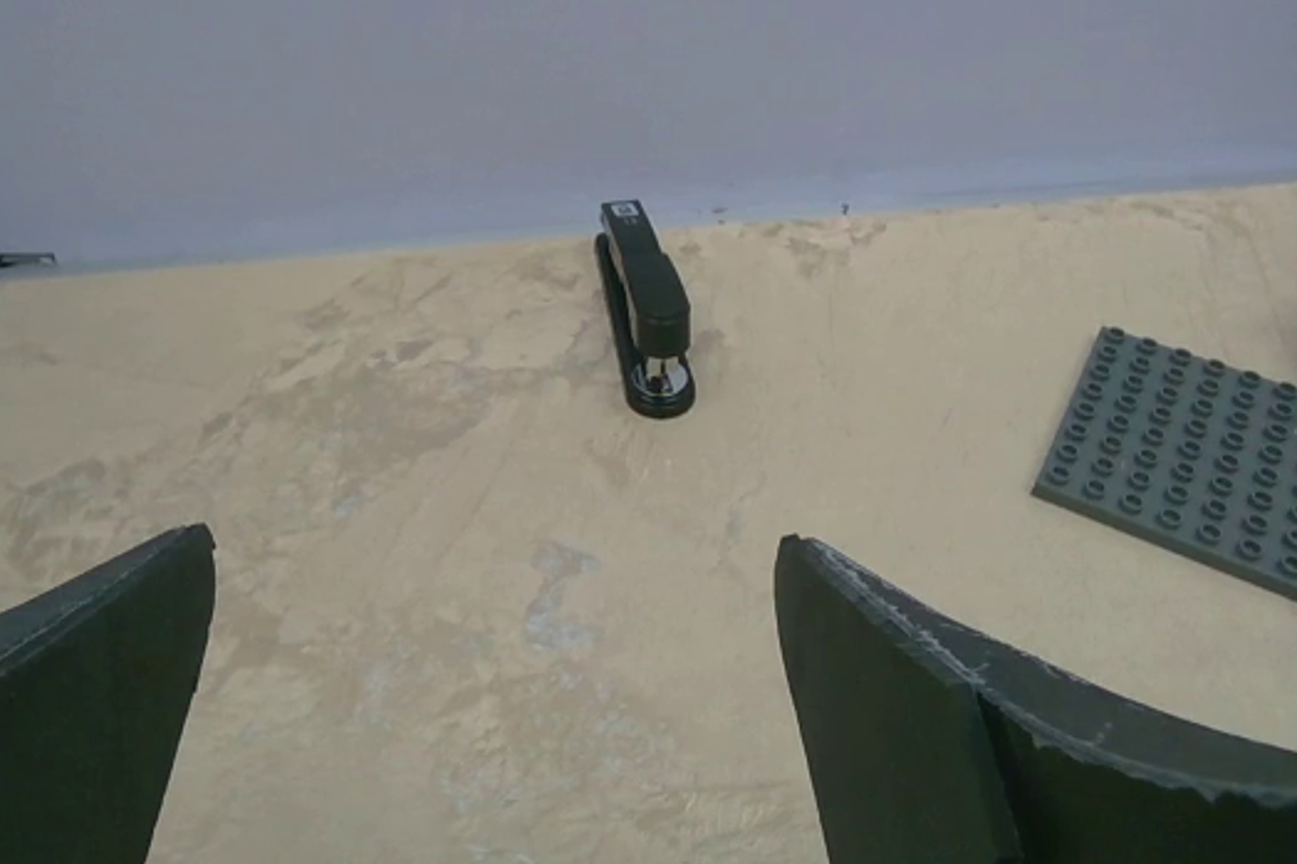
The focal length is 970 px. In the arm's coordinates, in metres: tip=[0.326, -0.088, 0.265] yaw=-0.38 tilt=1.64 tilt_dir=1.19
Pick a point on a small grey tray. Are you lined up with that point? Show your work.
Small grey tray: at (1186, 451)
Spot straight below the gripper: below the picture
Gap right in the picture: about 0.296 m
Gap up in the picture: about 0.218 m
Picture right, in the arm's axes = (cos(yaw), sin(yaw)) = (cos(-0.38), sin(-0.38)) = (0.929, -0.371)
Picture up, in the arm's axes = (-sin(yaw), cos(yaw)) = (0.371, 0.929)
Move = gap right * picture right + gap up * picture up = 0.296 * (0.929, -0.371) + 0.218 * (0.371, 0.929) = (0.356, 0.093) m
Target = tip + move = (0.326, -0.088) + (0.356, 0.093) = (0.682, 0.005) m
Length of the move = sqrt(0.356^2 + 0.093^2) = 0.368 m
Lined up (within 0.02 m)? 0.368 >= 0.02, so no
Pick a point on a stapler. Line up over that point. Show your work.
Stapler: at (647, 303)
Spot straight below the gripper: below the picture
Gap right in the picture: about 0.047 m
Gap up in the picture: about 0.288 m
Picture right, in the arm's axes = (cos(yaw), sin(yaw)) = (cos(-0.38), sin(-0.38)) = (0.929, -0.371)
Picture up, in the arm's axes = (-sin(yaw), cos(yaw)) = (0.371, 0.929)
Move = gap right * picture right + gap up * picture up = 0.047 * (0.929, -0.371) + 0.288 * (0.371, 0.929) = (0.151, 0.250) m
Target = tip + move = (0.326, -0.088) + (0.151, 0.250) = (0.477, 0.162) m
Length of the move = sqrt(0.151^2 + 0.250^2) = 0.292 m
Lined up before the move (within 0.02 m)? 0.292 >= 0.02, so no
